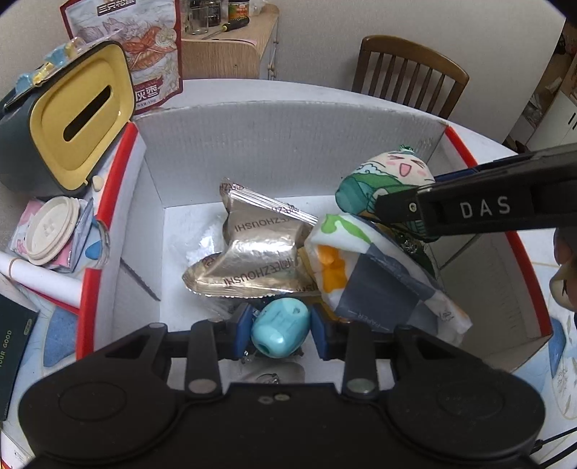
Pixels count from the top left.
distance camera to the spot at pixel (133, 44):
24.2 centimeters
distance camera to the spot at pixel (182, 109):
16.4 centimeters
distance camera to the spot at pixel (234, 353):
10.2 centimeters
distance camera to the spot at pixel (366, 183):
16.6 centimeters
